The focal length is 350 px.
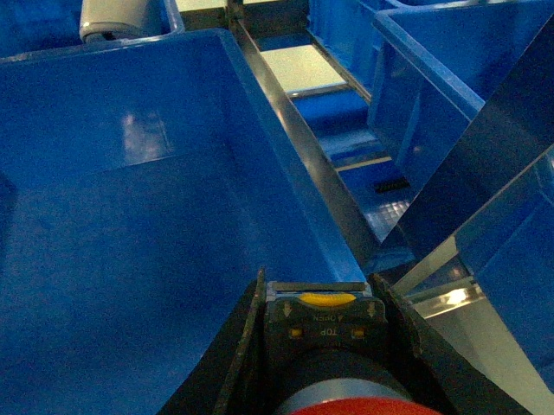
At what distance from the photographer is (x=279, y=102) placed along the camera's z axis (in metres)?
0.595

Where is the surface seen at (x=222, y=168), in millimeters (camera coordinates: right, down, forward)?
(-91, -67, 506)

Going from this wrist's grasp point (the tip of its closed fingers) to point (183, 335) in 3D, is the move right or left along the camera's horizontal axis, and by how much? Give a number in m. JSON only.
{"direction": "left", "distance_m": 0.114}

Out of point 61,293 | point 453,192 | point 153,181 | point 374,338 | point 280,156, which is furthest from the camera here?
point 153,181

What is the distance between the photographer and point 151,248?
424 mm

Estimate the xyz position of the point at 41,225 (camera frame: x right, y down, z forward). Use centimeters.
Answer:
(-31.3, 1.5, 44.3)

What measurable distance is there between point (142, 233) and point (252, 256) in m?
0.145

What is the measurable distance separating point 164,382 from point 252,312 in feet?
1.007

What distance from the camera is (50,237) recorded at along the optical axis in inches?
17.01

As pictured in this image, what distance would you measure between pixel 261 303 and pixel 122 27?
2.260 ft

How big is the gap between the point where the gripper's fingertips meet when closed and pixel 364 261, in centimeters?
29.1

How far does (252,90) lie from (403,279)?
231 millimetres

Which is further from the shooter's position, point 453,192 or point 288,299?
point 453,192

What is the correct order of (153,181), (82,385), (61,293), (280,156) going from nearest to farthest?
(280,156) < (82,385) < (61,293) < (153,181)

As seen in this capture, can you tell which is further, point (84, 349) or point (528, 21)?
point (528, 21)

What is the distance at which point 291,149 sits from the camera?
287 mm

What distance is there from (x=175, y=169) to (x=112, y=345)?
254 millimetres

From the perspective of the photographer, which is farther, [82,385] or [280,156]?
[82,385]

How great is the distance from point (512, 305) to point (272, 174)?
11.15 inches

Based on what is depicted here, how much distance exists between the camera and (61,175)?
486 millimetres

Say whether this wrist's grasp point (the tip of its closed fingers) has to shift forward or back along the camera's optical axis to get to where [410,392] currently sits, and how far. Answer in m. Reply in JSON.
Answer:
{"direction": "back", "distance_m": 0.028}

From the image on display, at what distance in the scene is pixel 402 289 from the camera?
1.130 feet

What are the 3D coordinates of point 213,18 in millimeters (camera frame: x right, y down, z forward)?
(-167, -459, 810)

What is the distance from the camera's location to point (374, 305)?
0.081m

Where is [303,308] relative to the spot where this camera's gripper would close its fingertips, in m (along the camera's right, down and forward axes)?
(-0.004, -0.001, -0.021)

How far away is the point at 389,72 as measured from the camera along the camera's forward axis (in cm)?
48.2

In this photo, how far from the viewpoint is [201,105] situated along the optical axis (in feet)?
1.555
